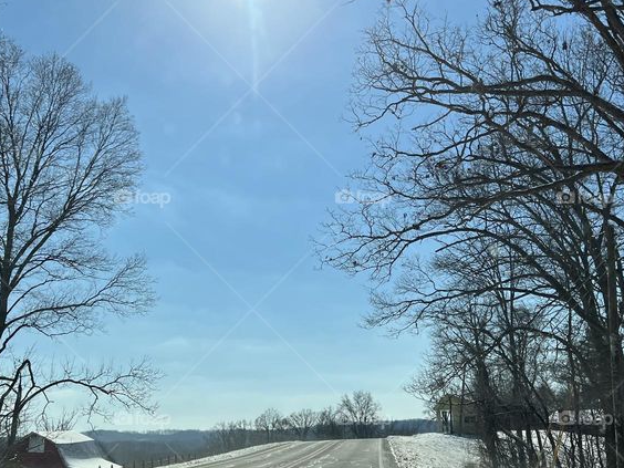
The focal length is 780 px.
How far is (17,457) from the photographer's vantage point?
29161 mm

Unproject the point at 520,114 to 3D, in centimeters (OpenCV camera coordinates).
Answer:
(343, -196, 1282)

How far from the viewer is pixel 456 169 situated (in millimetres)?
13867

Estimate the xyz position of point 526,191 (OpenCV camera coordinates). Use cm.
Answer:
(338, -66, 1225)

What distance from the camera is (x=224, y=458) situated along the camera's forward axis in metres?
49.2

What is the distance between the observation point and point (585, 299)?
21.5 metres

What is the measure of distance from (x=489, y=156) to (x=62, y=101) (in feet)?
72.0

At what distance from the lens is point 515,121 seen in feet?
46.0

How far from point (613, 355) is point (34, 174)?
23549mm

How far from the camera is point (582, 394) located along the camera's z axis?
20.8 metres

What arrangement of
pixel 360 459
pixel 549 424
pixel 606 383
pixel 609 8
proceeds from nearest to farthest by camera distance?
1. pixel 609 8
2. pixel 606 383
3. pixel 549 424
4. pixel 360 459

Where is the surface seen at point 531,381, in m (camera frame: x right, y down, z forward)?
(8.73, 5.85, 30.54)

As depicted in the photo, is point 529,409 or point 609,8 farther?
point 529,409

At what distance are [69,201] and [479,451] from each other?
111ft

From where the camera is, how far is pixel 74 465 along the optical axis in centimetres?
5482

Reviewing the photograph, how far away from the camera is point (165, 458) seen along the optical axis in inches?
1915

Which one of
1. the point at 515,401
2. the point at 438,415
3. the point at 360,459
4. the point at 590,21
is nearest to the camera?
the point at 590,21

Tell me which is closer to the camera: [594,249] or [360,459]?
[594,249]

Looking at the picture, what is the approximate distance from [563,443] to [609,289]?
16117mm

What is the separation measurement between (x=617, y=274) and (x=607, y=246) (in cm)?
557

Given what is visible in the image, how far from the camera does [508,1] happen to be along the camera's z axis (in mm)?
13804

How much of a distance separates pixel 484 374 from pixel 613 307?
1821 centimetres
